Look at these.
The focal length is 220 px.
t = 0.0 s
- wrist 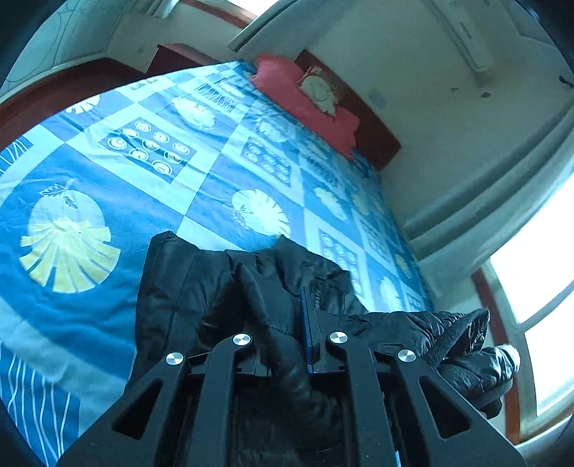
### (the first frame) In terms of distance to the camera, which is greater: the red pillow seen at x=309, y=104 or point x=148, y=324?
The red pillow seen at x=309, y=104

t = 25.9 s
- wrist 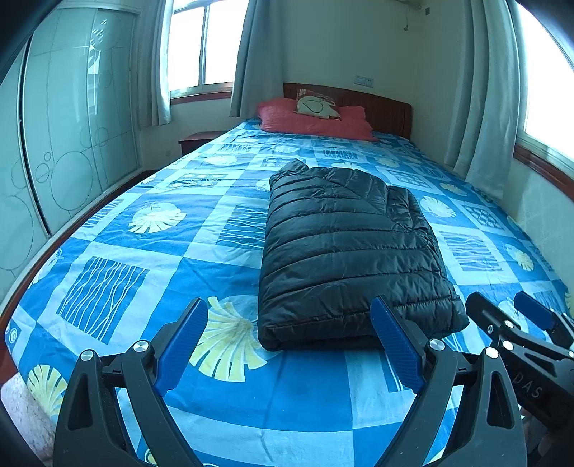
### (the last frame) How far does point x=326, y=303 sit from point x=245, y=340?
10.5 centimeters

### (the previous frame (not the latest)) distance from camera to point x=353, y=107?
139.7 centimeters

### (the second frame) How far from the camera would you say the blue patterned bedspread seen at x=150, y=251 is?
32.2 centimeters

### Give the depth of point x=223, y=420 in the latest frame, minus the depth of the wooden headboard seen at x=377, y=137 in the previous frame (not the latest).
-141.3 centimeters

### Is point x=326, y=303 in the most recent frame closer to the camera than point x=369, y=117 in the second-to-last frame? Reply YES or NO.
YES

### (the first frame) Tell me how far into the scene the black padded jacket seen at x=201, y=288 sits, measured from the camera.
19.9 centimeters

